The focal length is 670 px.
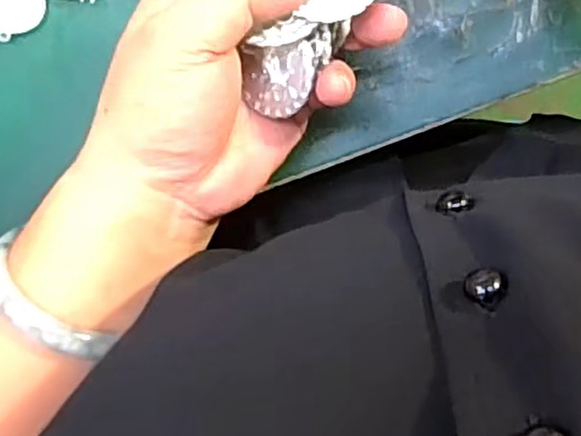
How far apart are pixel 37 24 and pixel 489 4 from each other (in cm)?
19.7

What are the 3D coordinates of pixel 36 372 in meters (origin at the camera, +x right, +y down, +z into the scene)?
(-0.081, 0.050, 0.247)

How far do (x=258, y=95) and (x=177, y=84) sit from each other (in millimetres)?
46

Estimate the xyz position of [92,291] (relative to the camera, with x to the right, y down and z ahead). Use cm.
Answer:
(-6.3, 2.3, 24.4)

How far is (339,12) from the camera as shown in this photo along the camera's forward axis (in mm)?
223

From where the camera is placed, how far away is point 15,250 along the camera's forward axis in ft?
0.83

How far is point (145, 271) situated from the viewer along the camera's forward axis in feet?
0.82

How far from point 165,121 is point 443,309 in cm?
10.6

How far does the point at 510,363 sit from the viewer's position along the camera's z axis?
0.15 meters

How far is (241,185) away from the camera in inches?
9.78

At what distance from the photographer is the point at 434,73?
28.9cm

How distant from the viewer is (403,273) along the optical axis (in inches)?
7.18

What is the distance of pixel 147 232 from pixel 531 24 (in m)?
0.18

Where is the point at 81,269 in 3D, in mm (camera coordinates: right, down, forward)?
(-67, 16, 242)

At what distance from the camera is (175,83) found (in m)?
0.21

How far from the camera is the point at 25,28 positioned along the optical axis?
1.011 feet
